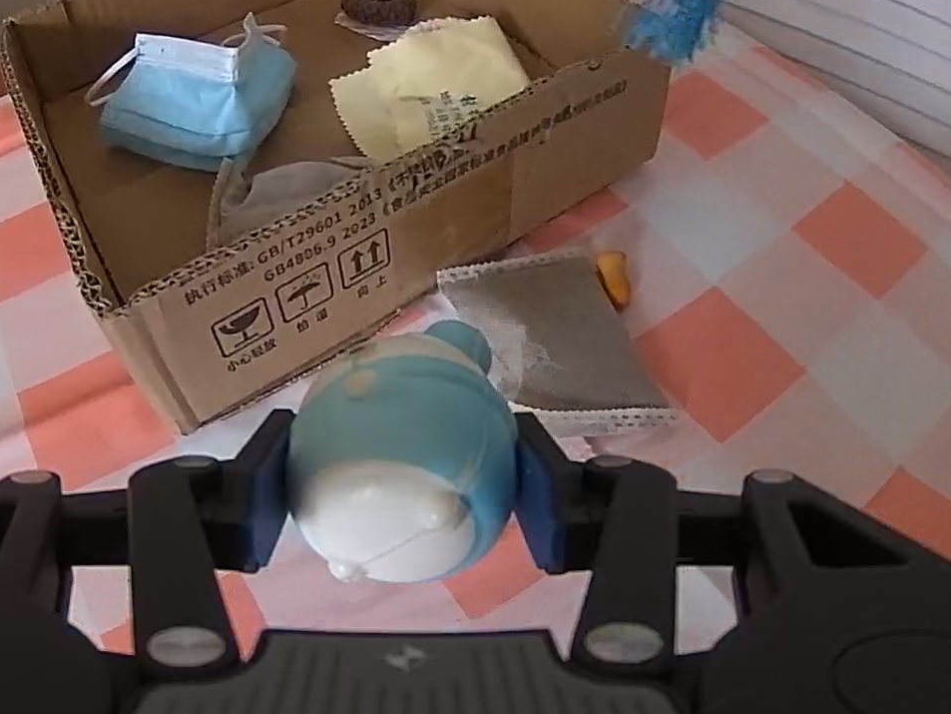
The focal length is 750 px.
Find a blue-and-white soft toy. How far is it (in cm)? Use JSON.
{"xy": [404, 438], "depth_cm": 11.3}
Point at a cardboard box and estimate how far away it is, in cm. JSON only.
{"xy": [233, 322], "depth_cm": 23.1}
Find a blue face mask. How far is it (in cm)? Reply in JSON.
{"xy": [194, 105], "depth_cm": 31.1}
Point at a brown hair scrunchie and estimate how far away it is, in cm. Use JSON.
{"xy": [376, 2], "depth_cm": 39.9}
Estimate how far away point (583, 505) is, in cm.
9.6
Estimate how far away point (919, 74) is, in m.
0.418
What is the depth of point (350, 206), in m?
0.231
